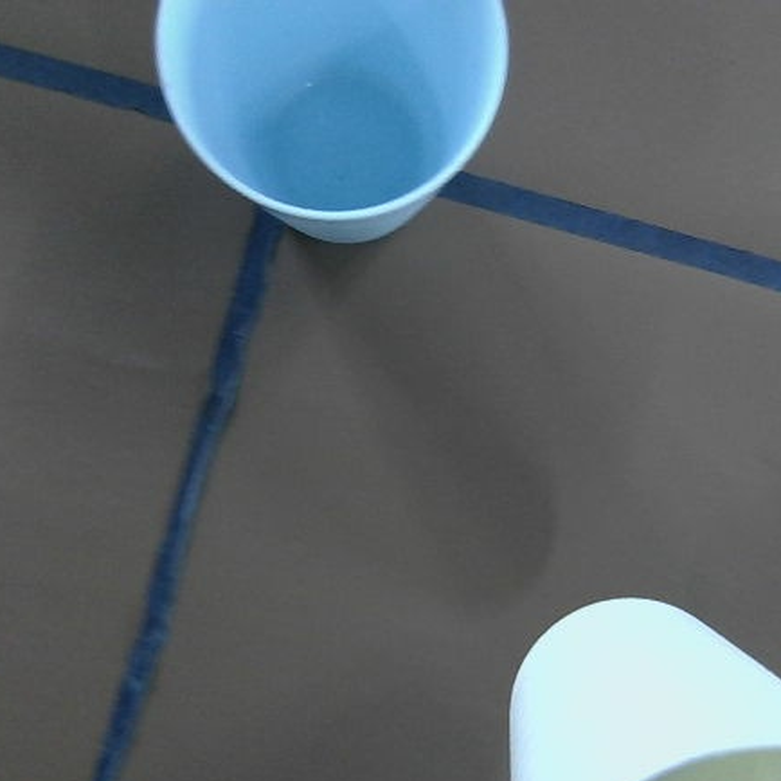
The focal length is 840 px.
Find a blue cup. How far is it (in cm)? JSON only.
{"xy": [335, 108], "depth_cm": 26.2}
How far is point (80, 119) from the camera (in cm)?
25.7
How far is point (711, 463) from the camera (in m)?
0.28
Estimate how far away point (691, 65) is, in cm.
27.6
